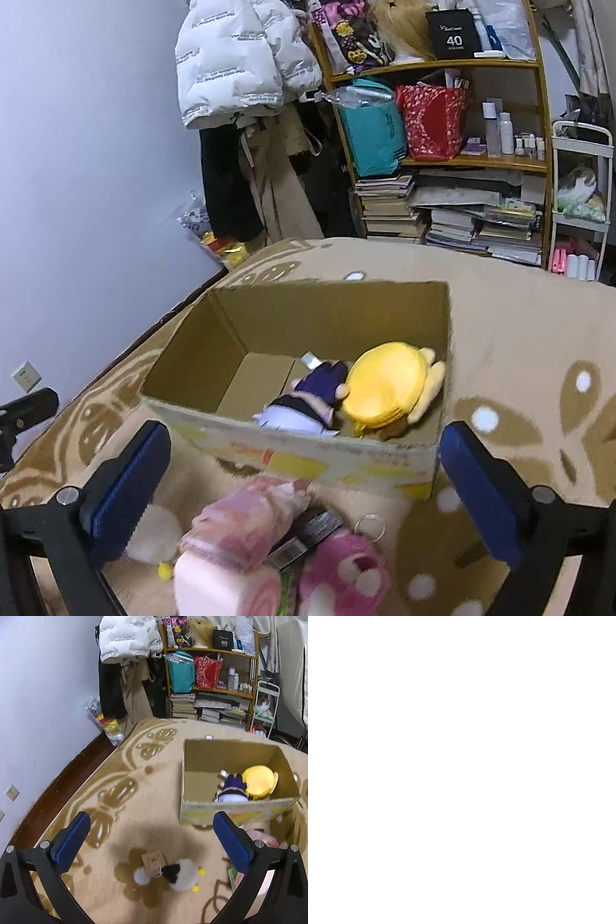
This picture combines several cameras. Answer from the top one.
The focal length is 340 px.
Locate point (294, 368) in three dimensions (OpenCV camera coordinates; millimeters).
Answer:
(-16, 69, 379)

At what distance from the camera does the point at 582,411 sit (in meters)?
0.233

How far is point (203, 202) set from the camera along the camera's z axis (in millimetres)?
1247

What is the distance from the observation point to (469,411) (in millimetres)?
283

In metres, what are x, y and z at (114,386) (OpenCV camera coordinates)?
(-0.307, 0.120, 0.461)

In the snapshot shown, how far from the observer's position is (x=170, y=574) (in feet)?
0.709

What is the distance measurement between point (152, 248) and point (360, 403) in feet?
3.913

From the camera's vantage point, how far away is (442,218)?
107.0 cm

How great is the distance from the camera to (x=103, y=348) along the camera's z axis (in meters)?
1.140

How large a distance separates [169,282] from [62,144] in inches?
28.73

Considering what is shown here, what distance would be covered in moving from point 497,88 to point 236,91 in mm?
859

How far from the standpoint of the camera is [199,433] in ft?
0.858

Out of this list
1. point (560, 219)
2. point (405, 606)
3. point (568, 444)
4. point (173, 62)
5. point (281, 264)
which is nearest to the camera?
point (405, 606)

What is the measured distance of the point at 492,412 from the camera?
0.896ft

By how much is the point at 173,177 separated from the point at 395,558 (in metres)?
1.381

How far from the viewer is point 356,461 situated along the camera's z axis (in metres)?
0.201

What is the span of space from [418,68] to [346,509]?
109.0 cm

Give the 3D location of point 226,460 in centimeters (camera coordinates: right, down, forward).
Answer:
(-8.5, 15.7, 31.5)

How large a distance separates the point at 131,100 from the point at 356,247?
43.69 inches

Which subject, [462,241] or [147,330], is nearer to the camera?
[462,241]

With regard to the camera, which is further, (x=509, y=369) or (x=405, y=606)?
(x=509, y=369)

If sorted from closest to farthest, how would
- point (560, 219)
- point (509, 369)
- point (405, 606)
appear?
point (405, 606) → point (509, 369) → point (560, 219)
